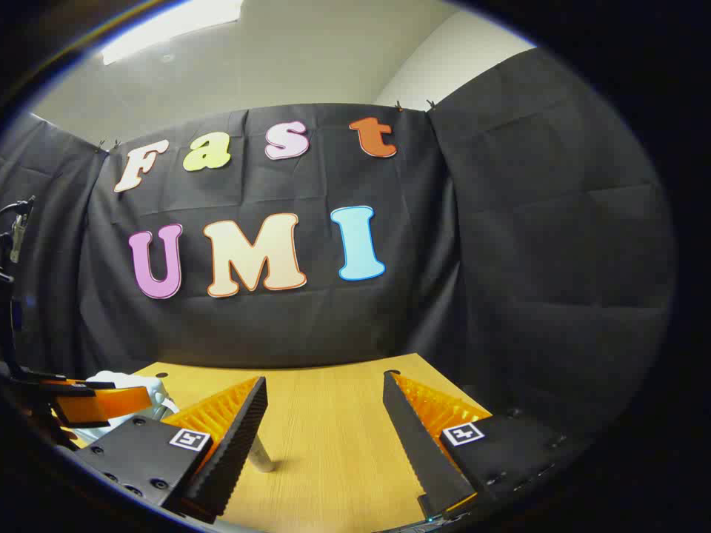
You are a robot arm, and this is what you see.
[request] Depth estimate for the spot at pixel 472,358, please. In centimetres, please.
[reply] 87.7
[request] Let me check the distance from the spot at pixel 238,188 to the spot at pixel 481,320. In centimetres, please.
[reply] 117.8
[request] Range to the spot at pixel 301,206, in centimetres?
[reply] 91.3
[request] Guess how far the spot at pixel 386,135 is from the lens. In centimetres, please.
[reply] 112.3
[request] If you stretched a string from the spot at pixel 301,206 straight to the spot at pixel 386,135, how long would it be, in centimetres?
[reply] 70.3
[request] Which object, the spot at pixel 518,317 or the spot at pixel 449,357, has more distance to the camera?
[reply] spot at pixel 449,357
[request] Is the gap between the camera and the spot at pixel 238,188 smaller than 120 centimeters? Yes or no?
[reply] Yes.
